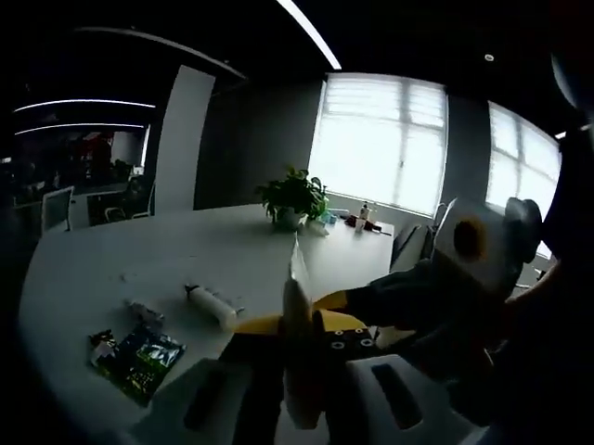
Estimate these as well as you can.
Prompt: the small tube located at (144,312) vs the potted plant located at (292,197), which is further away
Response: the potted plant

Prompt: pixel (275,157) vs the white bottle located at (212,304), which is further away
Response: pixel (275,157)

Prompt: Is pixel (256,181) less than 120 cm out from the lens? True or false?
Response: false

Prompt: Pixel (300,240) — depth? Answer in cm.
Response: 94.2 cm

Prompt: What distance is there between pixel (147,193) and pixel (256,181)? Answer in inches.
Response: 69.0 in

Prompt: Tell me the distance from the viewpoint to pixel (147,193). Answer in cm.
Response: 155.1 cm

